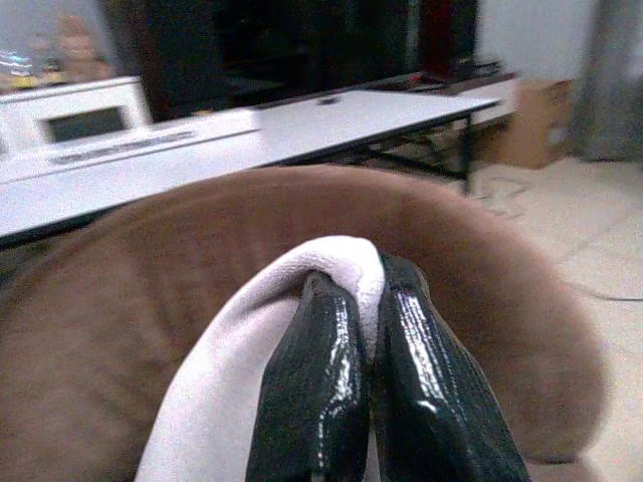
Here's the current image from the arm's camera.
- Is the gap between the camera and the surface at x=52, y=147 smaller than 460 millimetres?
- nope
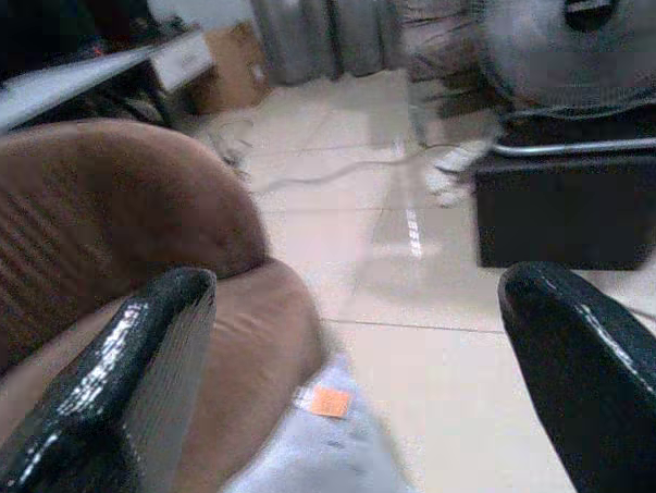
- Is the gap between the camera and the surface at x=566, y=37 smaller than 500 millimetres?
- nope
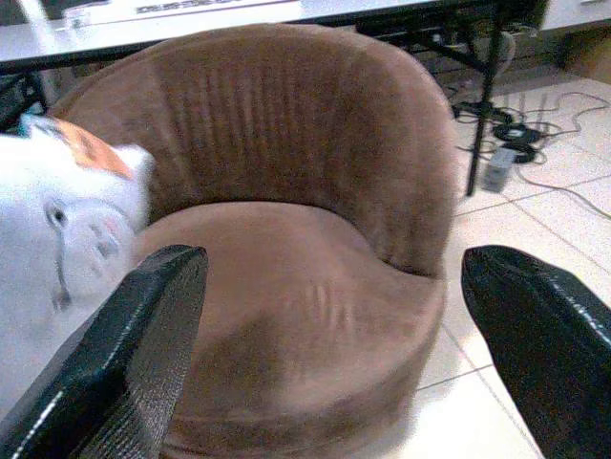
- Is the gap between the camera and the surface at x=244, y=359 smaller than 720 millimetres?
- yep
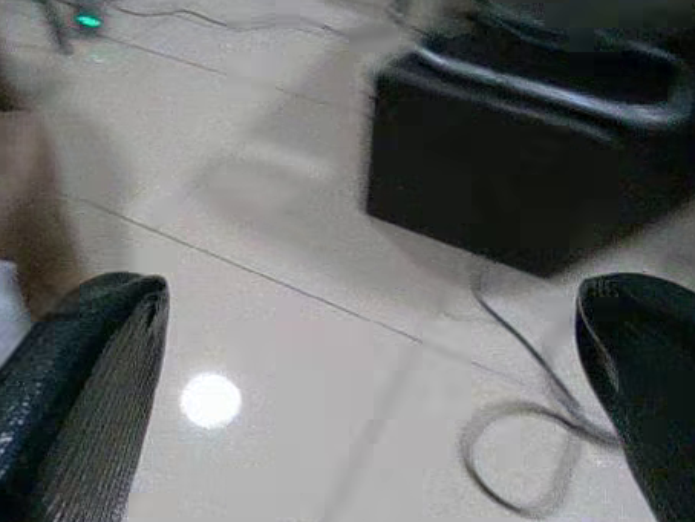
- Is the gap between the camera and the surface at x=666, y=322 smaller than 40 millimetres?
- nope
